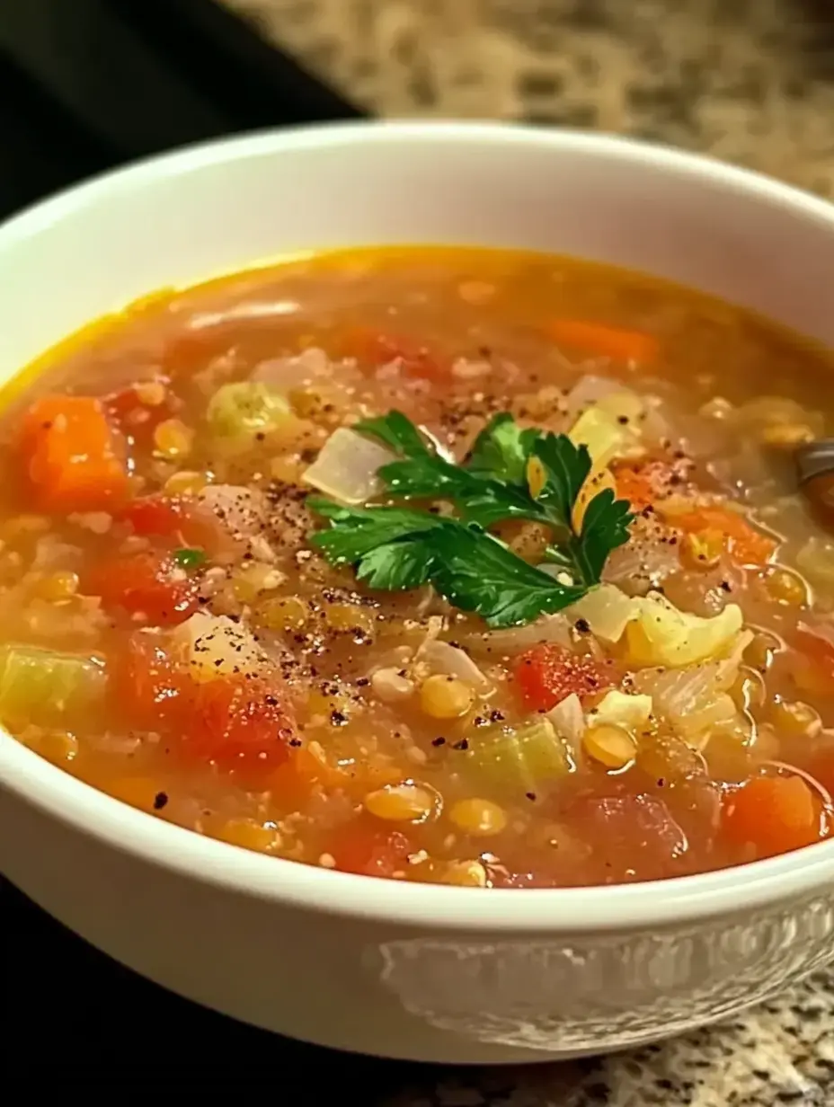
<question>distance from camera to the chopped onion at 678,633 (cm)? A rough figure will do. Leave out the unit.</question>
<answer>35</answer>
<question>Estimate depth: the celery piece at 519,755. [cm] A rough figure will do. Leave out the unit.</question>
<answer>33</answer>
<question>Kindly provide the distance between the parsley sprig at 476,509 and the orange carrot piece at 73,455. [cm] A rough figure will do. Leave out the unit.</question>
<answer>6</answer>
